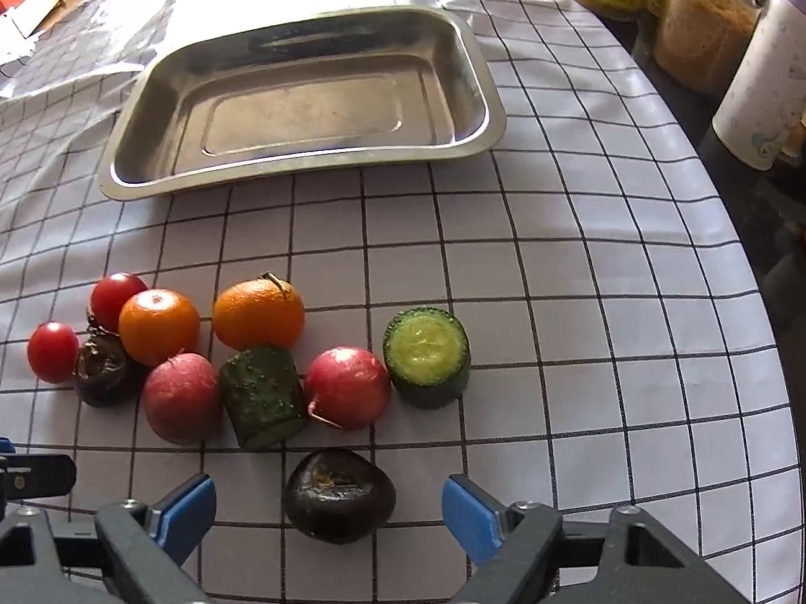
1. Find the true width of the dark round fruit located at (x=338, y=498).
4.2 cm
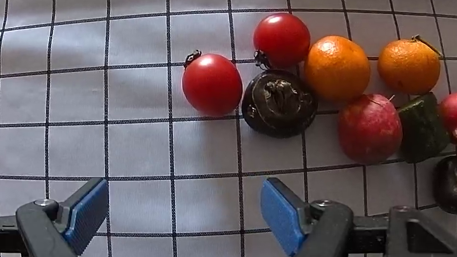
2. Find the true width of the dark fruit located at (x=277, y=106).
4.3 cm
